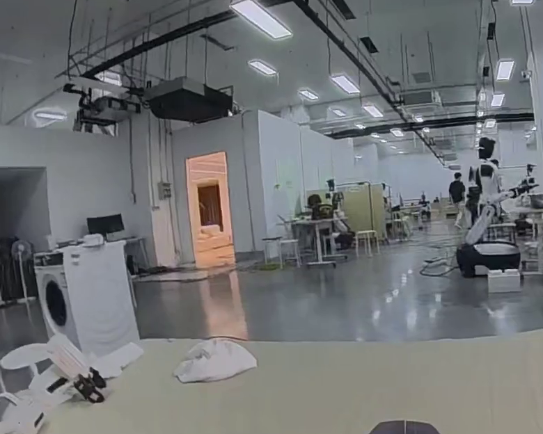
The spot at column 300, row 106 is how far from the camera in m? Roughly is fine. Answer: 8.6 metres
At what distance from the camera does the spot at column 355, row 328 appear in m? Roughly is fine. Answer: 3.0 metres
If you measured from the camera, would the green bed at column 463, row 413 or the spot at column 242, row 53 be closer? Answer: the green bed at column 463, row 413
